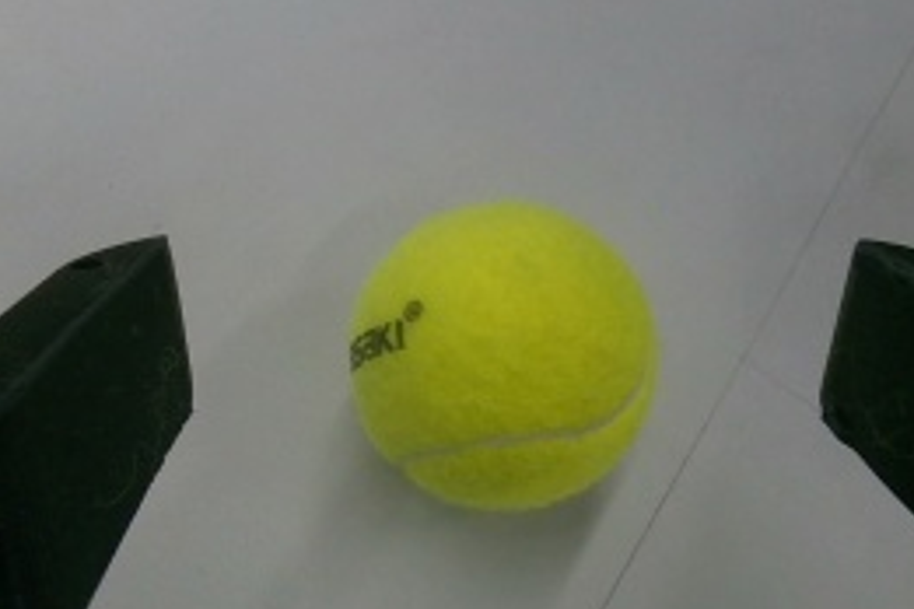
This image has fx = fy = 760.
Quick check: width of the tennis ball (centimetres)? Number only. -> 6.1
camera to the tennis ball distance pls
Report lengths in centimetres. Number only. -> 13.6
